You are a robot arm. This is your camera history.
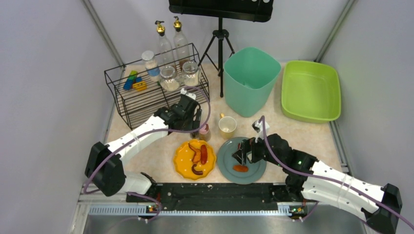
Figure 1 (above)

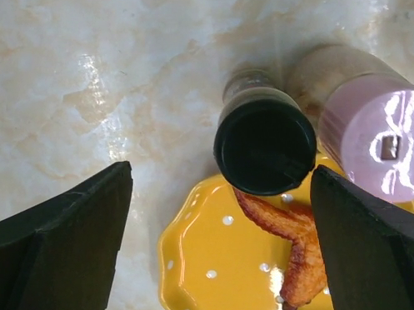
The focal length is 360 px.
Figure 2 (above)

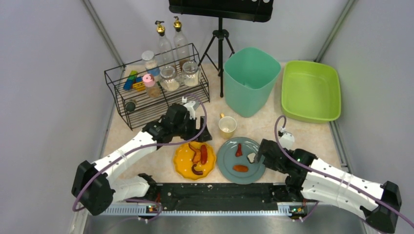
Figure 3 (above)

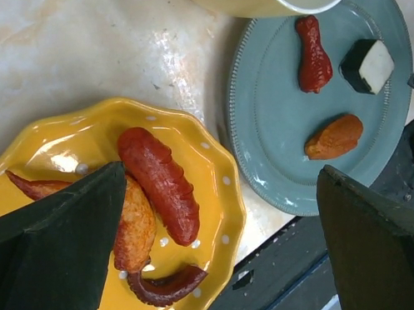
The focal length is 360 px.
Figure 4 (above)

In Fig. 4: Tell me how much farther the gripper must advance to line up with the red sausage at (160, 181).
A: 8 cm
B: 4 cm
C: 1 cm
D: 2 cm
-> B
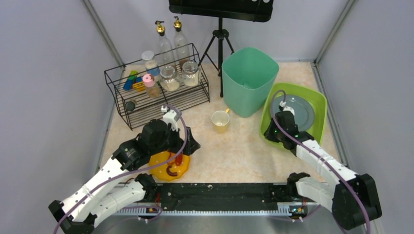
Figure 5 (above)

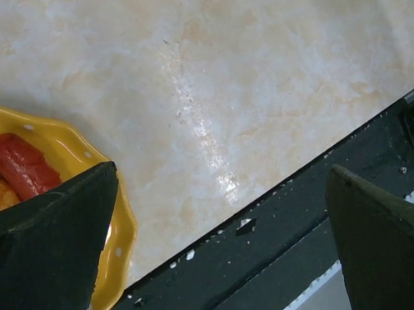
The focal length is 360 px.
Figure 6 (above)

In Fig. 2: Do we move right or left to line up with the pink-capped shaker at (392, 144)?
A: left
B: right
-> B
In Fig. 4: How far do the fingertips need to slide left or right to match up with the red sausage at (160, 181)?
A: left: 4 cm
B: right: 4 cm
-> A
